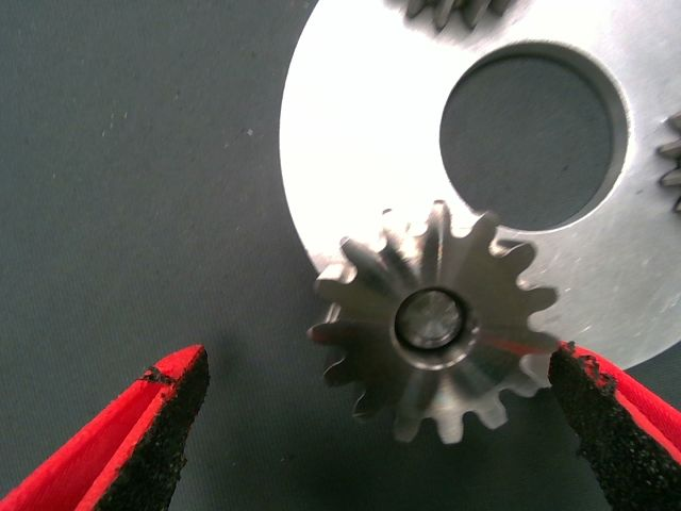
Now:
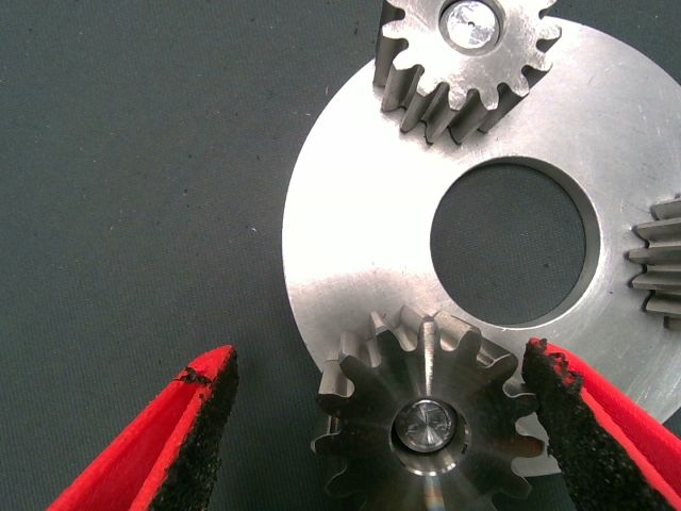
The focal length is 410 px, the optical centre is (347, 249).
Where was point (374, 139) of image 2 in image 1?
[376, 28]
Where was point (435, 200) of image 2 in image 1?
[445, 95]
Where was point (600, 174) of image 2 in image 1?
[632, 58]
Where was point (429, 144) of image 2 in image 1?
[438, 29]
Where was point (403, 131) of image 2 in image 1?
[410, 15]
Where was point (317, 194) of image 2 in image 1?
[316, 90]
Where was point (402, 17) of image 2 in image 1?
out of view
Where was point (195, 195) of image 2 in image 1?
[188, 99]
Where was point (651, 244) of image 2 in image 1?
out of view
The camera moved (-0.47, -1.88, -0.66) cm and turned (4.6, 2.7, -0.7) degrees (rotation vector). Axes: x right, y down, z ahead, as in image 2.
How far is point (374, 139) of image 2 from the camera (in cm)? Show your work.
Match in image 1: (376, 28)
Lens distortion: small
Corrected for the turn = (376, 28) rotated by (-4.6, -2.7, 0.7) degrees = (358, 69)
Shift in y = 69 - 139 = -70 px
Pixels from centre = 69 - 249 = -180 px
Depth = (focal length * move down - pixels from centre * move ahead) / shift = (410 * (-1.88) - (-180) * (-0.66)) / (-70) = (-770.8 - 118.8) / (-70) = -889.6 / (-70) = 12.7 cm
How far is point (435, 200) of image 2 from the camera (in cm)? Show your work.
Match in image 1: (445, 95)
Lens distortion: small
Corrected for the turn = (445, 95) rotated by (-4.6, -2.7, 0.7) degrees = (424, 134)
Shift in y = 134 - 200 = -66 px
Pixels from centre = 134 - 249 = -115 px
Depth = (focal length * move down - pixels from centre * move ahead) / shift = (410 * (-1.88) - (-115) * (-0.66)) / (-66) = (-770.8 - 75.9) / (-66) = -846.7 / (-66) = 12.8 cm
